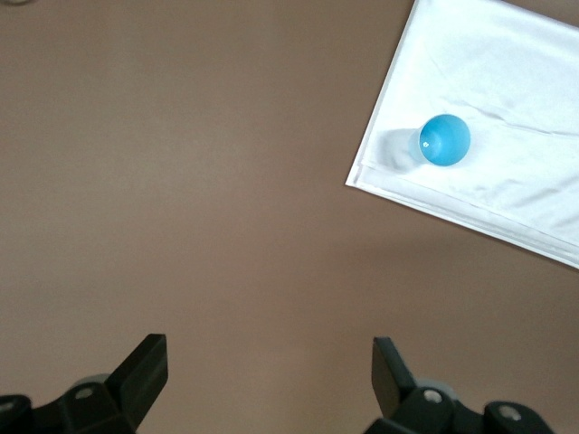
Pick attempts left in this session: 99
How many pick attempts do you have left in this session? I have 99 pick attempts left in this session.
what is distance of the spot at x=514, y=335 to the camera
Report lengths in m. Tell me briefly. It's roughly 0.622 m from the lens.
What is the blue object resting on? The blue object is resting on a white cloth.
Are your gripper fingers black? Yes, they are black.
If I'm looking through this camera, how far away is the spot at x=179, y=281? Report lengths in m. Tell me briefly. It's 0.628 m away.
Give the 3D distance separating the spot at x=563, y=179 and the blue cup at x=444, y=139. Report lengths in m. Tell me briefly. About 0.229 m apart.
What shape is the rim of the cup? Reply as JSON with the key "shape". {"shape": "round"}
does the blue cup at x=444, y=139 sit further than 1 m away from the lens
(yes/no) no
